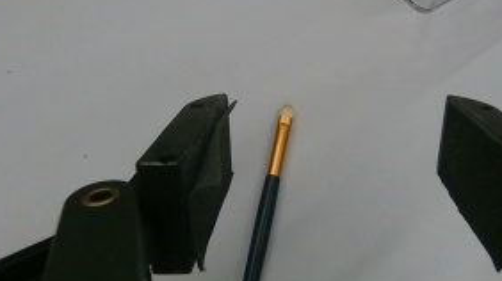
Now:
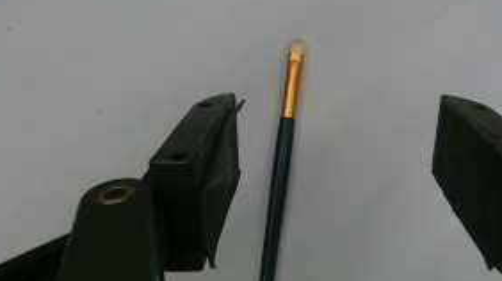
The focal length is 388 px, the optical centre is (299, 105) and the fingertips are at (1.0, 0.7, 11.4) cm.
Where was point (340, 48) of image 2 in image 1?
[327, 117]
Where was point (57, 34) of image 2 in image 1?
[55, 81]
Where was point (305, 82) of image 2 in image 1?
[292, 144]
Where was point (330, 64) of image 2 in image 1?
[317, 130]
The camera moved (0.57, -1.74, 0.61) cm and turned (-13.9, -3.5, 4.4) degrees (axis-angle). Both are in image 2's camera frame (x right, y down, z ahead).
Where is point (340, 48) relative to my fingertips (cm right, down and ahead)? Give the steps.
In image 1: (327, 117)
Lens distortion: small
Corrected for the turn = (327, 117) rotated by (13.9, 3.5, -4.4) degrees = (349, 18)
Parallax in y = 18 - 48 = -30 px
Pixels from centre = 18 - 105 = -87 px
Depth = (focal length * move down - pixels from centre * move ahead) / parallax = (388 * (-1.74) - (-87) * 0.61) / (-30) = (-675.12 - (-53.07)) / (-30) = -622.05 / (-30) = 20.7 cm
Right of the camera = (x - centre x) * depth / focal length = (340 - 299) * 20.7 / 388 = 2.2 cm
Down from the camera = (y - centre y) * depth / focal length = (48 - 105) * 20.7 / 388 = -3.0 cm
From the fingertips = (right, down, depth) - fingertips = (2.2, -3.0, 20.7) - (1.0, 0.7, 11.4) = (1.2, -3.7, 9.3) cm
If I closed now, would that point be between the fingertips? no
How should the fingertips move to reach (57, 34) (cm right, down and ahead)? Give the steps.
In image 1: (55, 81)
Lens distortion: small
Corrected for the turn = (55, 81) rotated by (13.9, 3.5, -4.4) degrees = (74, 4)
Parallax in y = 4 - 34 = -30 px
Pixels from centre = 4 - 105 = -101 px
Depth = (focal length * move down - pixels from centre * move ahead) / parallax = (388 * (-1.74) - (-101) * 0.61) / (-30) = (-675.12 - (-61.61)) / (-30) = -613.51 / (-30) = 20.5 cm
Right of the camera = (x - centre x) * depth / focal length = (57 - 299) * 20.5 / 388 = -12.8 cm
Down from the camera = (y - centre y) * depth / focal length = (34 - 105) * 20.5 / 388 = -3.8 cm
From the fingertips = (right, down, depth) - fingertips = (-12.8, -3.8, 20.5) - (1.0, 0.7, 11.4) = (-13.8, -4.5, 9.1) cm
If I closed now, would that point be between the fingertips? no
